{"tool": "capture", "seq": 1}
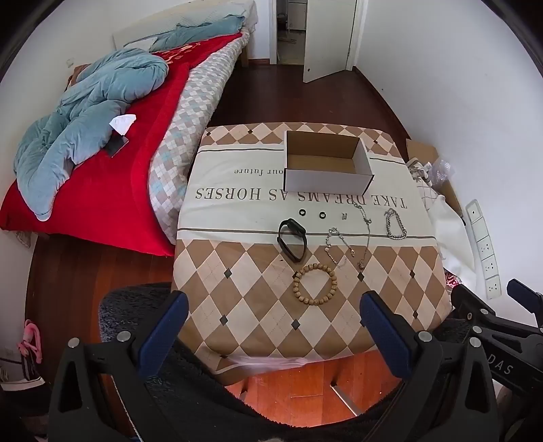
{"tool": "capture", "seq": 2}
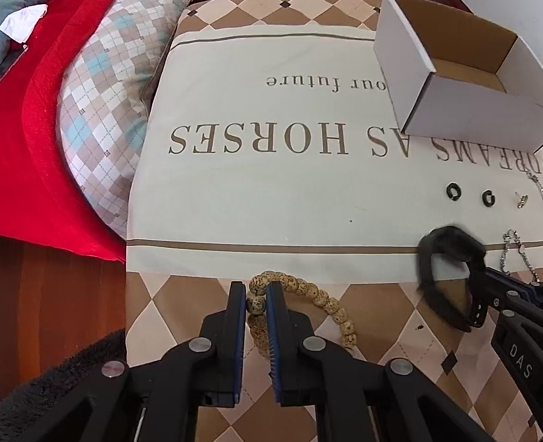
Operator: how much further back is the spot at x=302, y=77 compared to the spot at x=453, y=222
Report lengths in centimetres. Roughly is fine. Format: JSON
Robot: {"estimate_cm": 5}
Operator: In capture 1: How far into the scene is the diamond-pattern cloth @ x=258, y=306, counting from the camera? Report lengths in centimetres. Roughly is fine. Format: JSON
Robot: {"estimate_cm": 33}
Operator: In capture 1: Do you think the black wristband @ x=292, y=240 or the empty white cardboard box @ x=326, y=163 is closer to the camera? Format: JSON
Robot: {"estimate": "black wristband"}
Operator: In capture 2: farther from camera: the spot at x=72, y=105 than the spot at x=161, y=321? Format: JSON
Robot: {"estimate": true}
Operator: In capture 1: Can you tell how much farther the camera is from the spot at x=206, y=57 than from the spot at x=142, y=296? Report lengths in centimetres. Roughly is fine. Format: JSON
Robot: {"estimate_cm": 49}
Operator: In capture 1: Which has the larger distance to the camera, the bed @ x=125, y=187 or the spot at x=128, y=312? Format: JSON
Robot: {"estimate": "bed @ x=125, y=187"}
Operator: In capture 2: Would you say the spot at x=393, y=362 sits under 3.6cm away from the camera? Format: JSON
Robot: {"estimate": false}
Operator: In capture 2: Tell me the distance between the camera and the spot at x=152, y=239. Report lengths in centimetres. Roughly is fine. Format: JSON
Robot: {"estimate_cm": 19}
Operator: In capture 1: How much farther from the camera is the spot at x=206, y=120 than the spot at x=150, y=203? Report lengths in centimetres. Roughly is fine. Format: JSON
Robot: {"estimate_cm": 16}
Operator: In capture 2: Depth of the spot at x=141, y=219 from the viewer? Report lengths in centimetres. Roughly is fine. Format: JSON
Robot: {"estimate_cm": 20}
